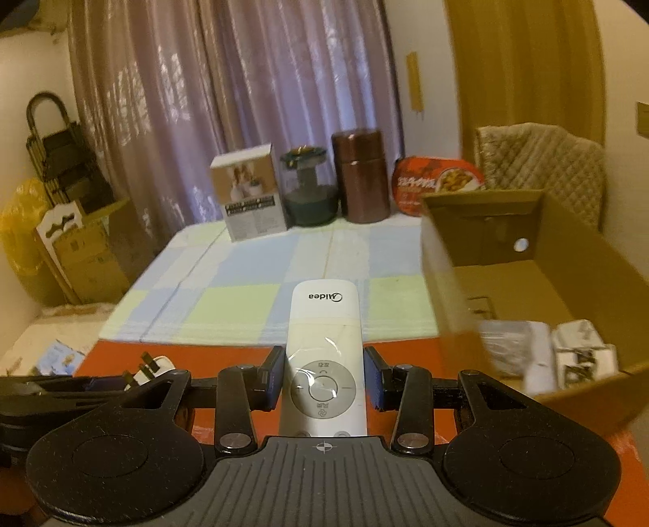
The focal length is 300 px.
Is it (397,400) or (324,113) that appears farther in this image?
(324,113)

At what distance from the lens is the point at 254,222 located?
25.54 inches

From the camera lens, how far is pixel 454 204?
15.73 inches

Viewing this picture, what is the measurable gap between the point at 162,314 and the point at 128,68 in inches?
63.54

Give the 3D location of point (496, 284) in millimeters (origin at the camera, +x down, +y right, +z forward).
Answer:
(5, 262, 408)

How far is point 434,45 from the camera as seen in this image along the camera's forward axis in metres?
0.58

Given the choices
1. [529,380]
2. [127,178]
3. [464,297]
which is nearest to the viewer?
[464,297]

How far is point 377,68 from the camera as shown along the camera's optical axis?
3.814ft

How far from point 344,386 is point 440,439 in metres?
0.18

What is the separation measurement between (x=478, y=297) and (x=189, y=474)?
0.43 m

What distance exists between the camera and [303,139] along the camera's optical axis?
1393 millimetres

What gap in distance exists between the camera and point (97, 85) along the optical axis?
3.824 feet

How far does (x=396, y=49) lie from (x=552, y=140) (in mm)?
846

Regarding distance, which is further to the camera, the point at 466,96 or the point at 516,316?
the point at 466,96

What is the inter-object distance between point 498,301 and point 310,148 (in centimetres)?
47.6

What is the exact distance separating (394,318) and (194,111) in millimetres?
1528

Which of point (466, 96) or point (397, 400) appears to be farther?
point (466, 96)

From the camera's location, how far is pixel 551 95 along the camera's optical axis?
1.623 feet

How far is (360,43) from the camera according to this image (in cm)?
110.9

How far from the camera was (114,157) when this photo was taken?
1.46 meters

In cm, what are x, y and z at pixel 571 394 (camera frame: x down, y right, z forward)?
(6.8, 15.0, 12.9)

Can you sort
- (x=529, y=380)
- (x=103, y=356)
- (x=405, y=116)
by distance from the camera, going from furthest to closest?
1. (x=405, y=116)
2. (x=103, y=356)
3. (x=529, y=380)

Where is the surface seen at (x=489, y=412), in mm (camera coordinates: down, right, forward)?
(33, 41, 62)
